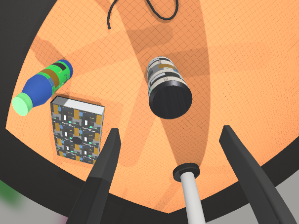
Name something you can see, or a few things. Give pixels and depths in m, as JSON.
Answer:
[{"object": "can", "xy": [167, 89], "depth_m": 0.170}, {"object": "book", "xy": [78, 125], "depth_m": 0.318}, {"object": "bottle", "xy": [42, 86], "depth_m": 0.188}, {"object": "coin", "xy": [77, 140], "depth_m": 0.341}]

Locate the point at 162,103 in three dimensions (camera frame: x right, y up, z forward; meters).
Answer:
(0.015, 0.010, 0.180)

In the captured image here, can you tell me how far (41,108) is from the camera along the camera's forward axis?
0.33 meters

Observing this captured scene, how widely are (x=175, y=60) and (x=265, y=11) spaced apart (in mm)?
239

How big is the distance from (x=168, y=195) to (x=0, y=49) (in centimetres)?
181.5

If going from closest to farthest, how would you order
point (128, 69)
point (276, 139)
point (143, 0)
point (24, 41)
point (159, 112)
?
1. point (159, 112)
2. point (143, 0)
3. point (128, 69)
4. point (276, 139)
5. point (24, 41)

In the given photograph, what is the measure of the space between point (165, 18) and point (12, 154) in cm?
274.8

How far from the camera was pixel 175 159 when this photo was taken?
0.44 m

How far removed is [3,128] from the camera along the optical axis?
141.9 cm

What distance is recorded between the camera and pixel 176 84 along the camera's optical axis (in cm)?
16.8

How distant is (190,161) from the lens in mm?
450

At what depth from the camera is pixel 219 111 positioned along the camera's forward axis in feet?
1.15

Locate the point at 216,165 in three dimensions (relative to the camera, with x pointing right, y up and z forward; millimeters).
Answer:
(228, -183, 473)

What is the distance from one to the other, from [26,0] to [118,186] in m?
1.49

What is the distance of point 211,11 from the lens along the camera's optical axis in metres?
0.23

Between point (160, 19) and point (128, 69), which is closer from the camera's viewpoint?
point (160, 19)

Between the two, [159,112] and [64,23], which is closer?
[159,112]

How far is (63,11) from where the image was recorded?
216 mm
